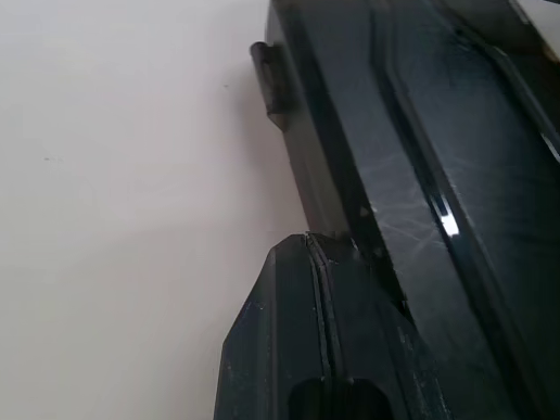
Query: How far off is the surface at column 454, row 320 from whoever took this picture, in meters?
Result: 0.079 meters
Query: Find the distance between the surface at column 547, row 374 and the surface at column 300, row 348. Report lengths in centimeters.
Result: 4.9 centimeters
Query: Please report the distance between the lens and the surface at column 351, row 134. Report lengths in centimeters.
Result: 9.9 centimeters
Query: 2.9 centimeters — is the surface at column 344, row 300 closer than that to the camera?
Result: no
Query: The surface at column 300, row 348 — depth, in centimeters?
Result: 6.0 centimeters
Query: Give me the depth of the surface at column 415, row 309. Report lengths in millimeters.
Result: 79 millimeters
